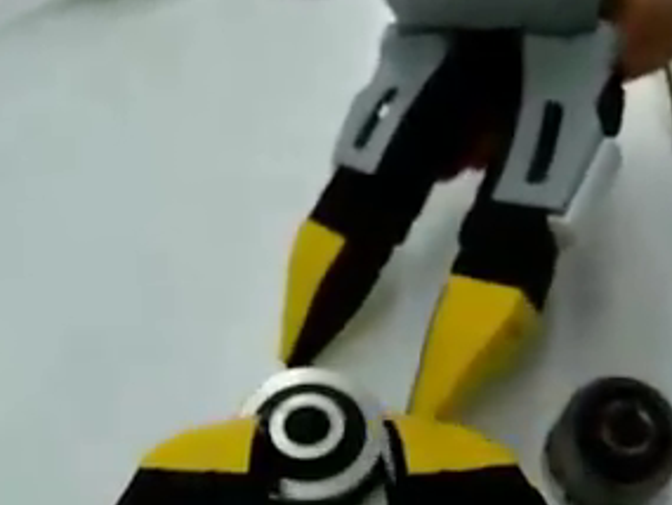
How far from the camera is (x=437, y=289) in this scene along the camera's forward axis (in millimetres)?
189

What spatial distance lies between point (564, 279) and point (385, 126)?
0.317 ft

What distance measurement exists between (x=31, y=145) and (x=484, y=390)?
0.990ft

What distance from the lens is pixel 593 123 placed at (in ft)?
0.40

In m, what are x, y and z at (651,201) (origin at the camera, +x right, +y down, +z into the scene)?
(0.165, -0.021, 0.223)

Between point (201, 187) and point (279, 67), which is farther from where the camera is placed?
point (279, 67)

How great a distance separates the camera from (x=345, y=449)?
12.4 centimetres

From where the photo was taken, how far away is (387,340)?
0.17m

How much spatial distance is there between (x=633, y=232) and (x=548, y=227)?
119 millimetres

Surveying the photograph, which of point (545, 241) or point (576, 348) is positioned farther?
point (576, 348)

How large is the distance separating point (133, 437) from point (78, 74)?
0.35 meters

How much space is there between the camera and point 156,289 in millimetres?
192

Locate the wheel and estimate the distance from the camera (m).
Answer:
(317,435), 0.127 m

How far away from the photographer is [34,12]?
59.6cm

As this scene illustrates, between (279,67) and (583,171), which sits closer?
(583,171)

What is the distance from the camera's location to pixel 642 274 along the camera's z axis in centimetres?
18.7

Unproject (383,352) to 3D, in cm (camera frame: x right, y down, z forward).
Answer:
(1.6, 3.4, 16.9)

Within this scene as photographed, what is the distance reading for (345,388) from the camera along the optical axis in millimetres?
139
